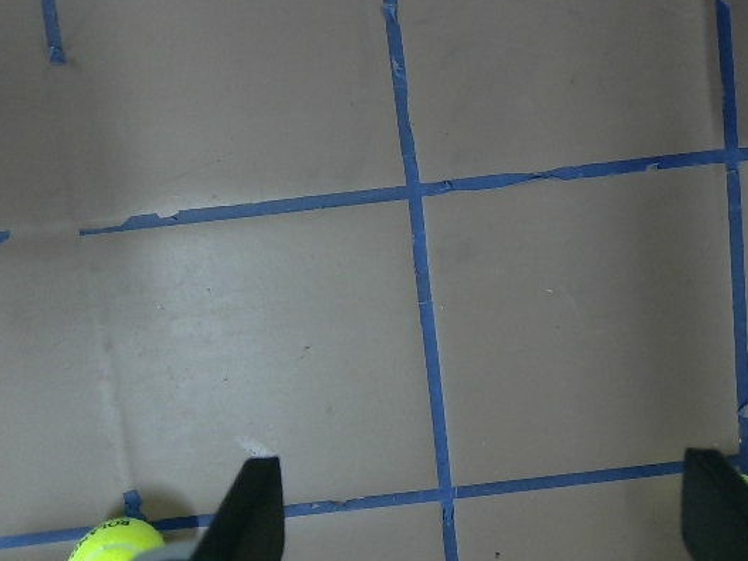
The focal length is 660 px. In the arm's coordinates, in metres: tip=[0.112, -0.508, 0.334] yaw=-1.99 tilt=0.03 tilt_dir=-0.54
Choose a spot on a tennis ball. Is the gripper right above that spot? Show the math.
Tennis ball: at (118, 540)
Spot straight below the gripper: (445, 282)
Gap right in the image: about -0.237 m
Gap up in the image: about -0.178 m
Image right, in the arm's axes = (cos(yaw), sin(yaw)) = (cos(-1.99), sin(-1.99)) = (-0.407, -0.913)
Image up, in the arm's axes = (-sin(yaw), cos(yaw)) = (0.913, -0.407)
Move = gap right * image right + gap up * image up = -0.237 * (-0.407, -0.913) + (-0.178) * (0.913, -0.407) = (-0.066, 0.289) m
Goal = tip + move = (0.112, -0.508) + (-0.066, 0.289) = (0.046, -0.219) m
Length of the move = sqrt((-0.066)^2 + 0.289^2) = 0.296 m
Lined up (within 0.02 m)? 0.296 >= 0.02, so no
